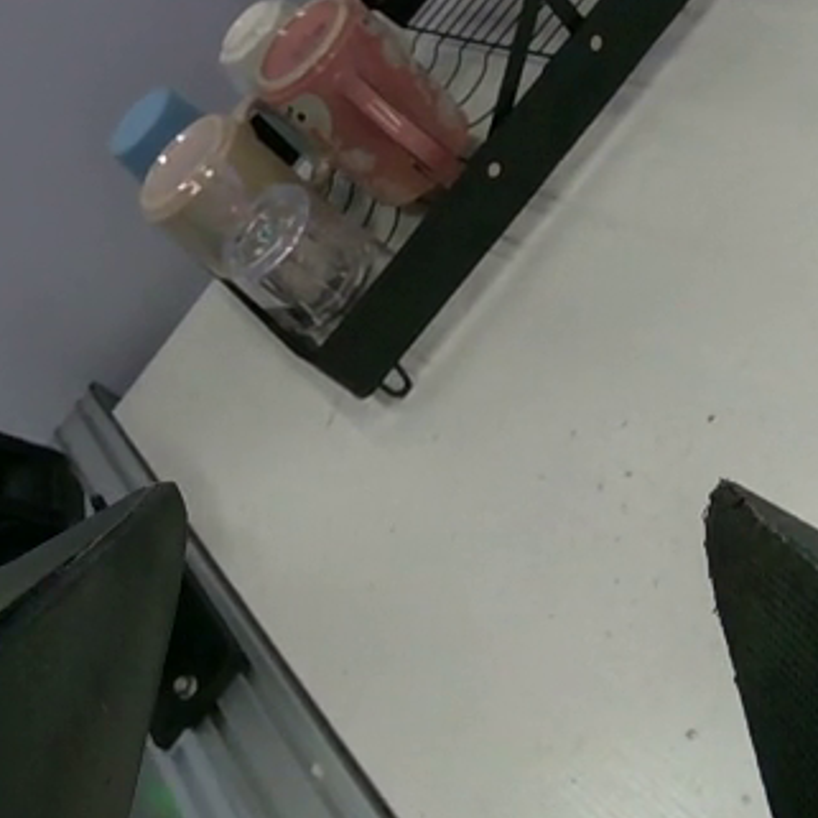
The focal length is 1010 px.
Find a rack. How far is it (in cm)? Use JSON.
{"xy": [569, 11], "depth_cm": 56.1}
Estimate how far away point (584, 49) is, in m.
0.57
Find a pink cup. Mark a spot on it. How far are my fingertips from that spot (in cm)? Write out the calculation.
Where the fingertips would meet: at (441, 465), depth ≈ 14.9 cm
Pink cup: at (342, 75), depth ≈ 58.3 cm
Forward = object depth - fingertip depth = 58.3 - 14.9 = 43.4 cm
Right of the fingertips ≈ -6.1 cm
Down from the fingertips ≈ -17.5 cm
Distance = sqrt(forward^2 + right^2 + down^2) = sqrt(43.4^2 + (-6.1)^2 + (-17.5)^2) = 47.2 cm
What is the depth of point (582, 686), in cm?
42.4
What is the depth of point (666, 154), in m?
0.56
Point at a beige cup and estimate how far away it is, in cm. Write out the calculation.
Position in the image: (202, 187)
Edges: (171, 235), (254, 139)
Size in pixels = sqrt((254 - 171)^2 + (235 - 139)^2) = 127 px
True size ≈ 7.9 cm
Depth = focal length * true size / size in pixels = 1010 * 7.9 / 127 = 62.8 cm
